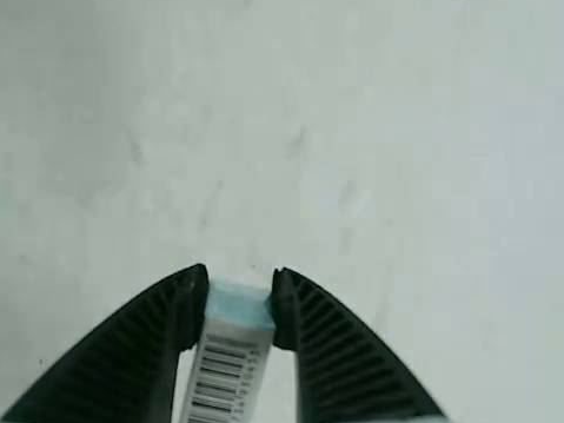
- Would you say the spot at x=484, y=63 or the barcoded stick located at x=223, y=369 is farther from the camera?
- The spot at x=484, y=63 is deeper.
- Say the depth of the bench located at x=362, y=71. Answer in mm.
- 247 millimeters or so.
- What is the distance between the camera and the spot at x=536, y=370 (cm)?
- The spot at x=536, y=370 sits about 29.4 centimeters away.
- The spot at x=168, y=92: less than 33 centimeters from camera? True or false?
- true
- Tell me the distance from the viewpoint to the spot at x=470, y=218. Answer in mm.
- Estimated at 270 millimeters.
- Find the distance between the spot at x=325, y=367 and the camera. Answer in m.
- It's about 0.098 meters away.
